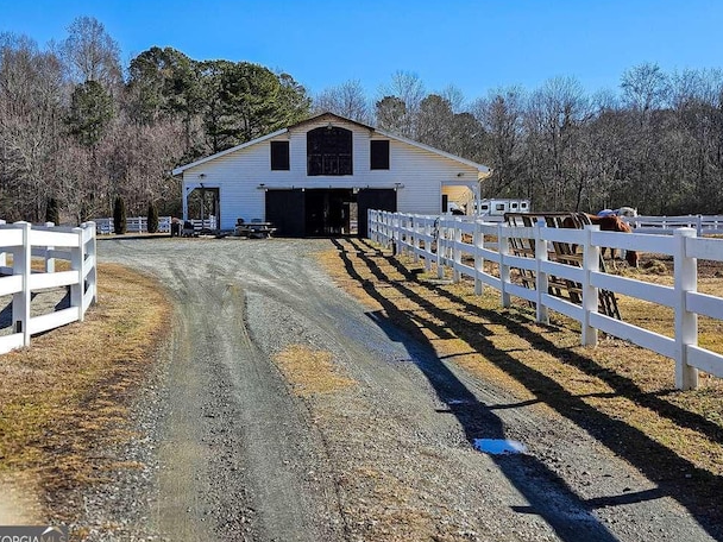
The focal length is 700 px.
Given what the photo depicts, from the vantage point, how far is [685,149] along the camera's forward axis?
52980mm

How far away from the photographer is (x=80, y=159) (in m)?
48.2

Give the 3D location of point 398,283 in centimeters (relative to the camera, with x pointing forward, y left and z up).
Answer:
(1341, -71, -24)

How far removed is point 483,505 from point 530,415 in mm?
1699

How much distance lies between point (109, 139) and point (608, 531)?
52843mm

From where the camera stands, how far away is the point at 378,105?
212 feet

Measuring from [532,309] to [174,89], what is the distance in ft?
170

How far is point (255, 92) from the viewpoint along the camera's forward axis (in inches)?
1890

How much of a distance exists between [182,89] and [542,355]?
53.1 metres

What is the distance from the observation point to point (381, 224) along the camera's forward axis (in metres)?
24.1

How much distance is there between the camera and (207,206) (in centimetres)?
4971

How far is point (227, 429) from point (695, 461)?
2.88 m

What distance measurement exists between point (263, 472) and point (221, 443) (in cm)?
58

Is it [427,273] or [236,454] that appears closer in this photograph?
[236,454]

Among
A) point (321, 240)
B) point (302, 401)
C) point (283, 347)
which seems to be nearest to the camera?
point (302, 401)

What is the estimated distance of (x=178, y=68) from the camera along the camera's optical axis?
57.1 meters

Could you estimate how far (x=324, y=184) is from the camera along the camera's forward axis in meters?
32.7

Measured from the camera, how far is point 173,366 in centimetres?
651

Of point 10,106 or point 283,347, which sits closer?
point 283,347

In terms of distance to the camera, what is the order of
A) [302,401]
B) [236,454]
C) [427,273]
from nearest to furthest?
[236,454] < [302,401] < [427,273]

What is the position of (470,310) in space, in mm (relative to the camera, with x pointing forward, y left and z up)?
(9973, -1545, -565)

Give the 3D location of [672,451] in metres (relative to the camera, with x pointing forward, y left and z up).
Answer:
(4.26, -1.88, -1.09)

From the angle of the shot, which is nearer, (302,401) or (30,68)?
(302,401)
